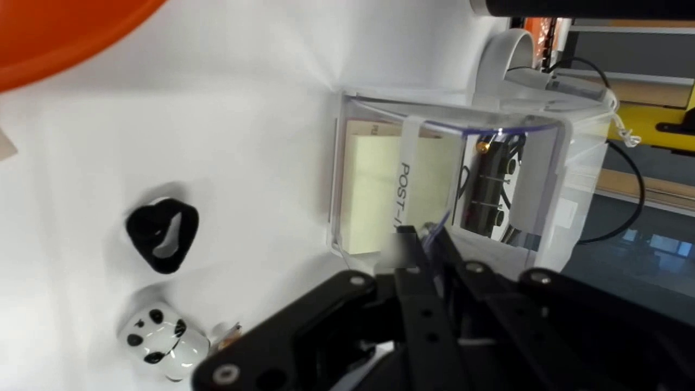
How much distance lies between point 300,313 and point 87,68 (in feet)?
0.406

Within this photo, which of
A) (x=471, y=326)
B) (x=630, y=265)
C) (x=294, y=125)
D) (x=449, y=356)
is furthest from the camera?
(x=630, y=265)

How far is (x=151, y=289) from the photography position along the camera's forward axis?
19.6 cm

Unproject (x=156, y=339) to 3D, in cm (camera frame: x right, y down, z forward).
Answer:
(-9.3, 6.7, 19.1)

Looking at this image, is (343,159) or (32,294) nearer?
(32,294)

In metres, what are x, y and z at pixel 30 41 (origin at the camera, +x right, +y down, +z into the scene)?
(-0.071, -0.035, 0.089)

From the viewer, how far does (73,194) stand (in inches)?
6.20

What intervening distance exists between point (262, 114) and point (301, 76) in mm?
34

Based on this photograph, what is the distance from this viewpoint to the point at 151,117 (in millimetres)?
171

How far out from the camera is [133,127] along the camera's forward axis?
0.167 meters

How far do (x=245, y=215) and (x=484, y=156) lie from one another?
0.321 m

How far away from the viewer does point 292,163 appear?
0.800ft

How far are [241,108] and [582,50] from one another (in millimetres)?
3689

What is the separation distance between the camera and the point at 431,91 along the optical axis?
0.346m

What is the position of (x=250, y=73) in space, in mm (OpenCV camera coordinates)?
(-51, -63, 202)

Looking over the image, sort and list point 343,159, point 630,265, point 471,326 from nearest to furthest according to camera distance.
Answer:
1. point 471,326
2. point 343,159
3. point 630,265

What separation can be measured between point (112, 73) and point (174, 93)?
0.026 metres

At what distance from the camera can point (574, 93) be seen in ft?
1.208

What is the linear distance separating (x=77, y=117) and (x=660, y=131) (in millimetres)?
760

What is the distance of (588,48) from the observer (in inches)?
123.53

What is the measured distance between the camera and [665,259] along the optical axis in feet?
10.549

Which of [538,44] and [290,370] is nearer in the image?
[290,370]

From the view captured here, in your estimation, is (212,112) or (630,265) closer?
(212,112)
